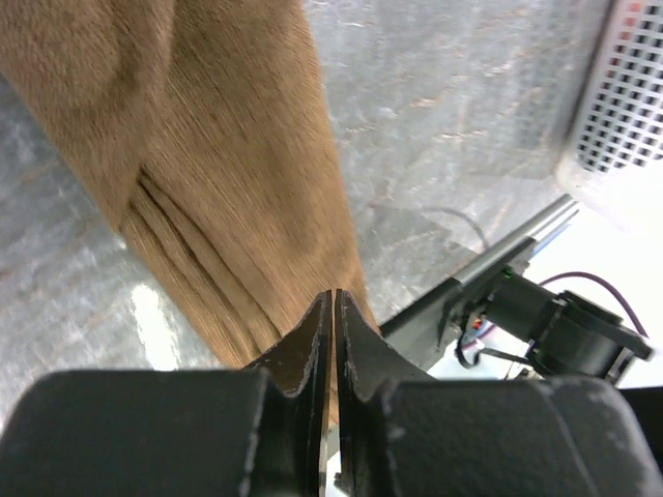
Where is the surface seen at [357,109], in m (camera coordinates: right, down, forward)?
(0.009, -0.065, 0.186)

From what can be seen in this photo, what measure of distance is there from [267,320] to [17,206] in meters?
0.098

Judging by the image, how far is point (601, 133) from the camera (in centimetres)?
38.8

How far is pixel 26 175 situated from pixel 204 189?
48mm

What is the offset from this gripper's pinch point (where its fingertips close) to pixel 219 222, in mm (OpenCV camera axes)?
(-40, -28, -7)

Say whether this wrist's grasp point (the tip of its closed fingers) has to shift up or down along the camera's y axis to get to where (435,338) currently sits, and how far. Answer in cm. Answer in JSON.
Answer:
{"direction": "down", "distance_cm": 7.1}

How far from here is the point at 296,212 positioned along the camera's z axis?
16.1 centimetres

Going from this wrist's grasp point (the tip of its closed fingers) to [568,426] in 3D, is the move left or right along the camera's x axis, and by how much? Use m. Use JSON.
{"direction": "right", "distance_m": 0.019}

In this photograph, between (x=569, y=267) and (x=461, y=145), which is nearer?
(x=461, y=145)

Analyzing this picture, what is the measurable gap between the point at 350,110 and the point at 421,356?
0.293 meters

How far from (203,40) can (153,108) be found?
0.025 meters

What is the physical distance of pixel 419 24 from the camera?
0.617 feet

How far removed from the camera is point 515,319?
42.4 centimetres

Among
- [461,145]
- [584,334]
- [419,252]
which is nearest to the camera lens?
[461,145]

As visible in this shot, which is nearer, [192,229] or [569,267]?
[192,229]

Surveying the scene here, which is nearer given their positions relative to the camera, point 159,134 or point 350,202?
point 159,134

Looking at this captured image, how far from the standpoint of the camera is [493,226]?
39.5 centimetres

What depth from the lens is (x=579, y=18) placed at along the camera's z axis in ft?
1.027

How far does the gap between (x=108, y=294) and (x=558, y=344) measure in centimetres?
38.6

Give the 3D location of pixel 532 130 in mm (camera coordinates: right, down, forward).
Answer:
(171, -104, 353)

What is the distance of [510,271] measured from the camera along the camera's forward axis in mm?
448

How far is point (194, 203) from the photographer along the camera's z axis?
0.443 ft

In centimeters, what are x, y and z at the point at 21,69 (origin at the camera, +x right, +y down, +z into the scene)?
(-7.3, -4.2, 9.3)

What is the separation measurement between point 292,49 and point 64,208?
0.086 meters

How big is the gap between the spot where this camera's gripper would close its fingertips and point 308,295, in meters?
0.034

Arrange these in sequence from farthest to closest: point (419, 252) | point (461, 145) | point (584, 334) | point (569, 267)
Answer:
point (569, 267), point (584, 334), point (419, 252), point (461, 145)

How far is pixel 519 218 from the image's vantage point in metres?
0.448
